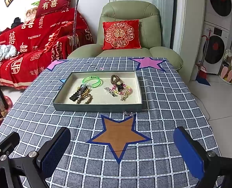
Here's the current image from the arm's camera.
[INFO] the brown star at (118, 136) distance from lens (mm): 307
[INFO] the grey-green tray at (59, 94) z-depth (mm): 418
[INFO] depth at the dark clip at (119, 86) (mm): 456
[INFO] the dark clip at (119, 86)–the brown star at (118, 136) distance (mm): 204
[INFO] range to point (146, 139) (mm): 295
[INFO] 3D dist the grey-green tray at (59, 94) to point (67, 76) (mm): 179
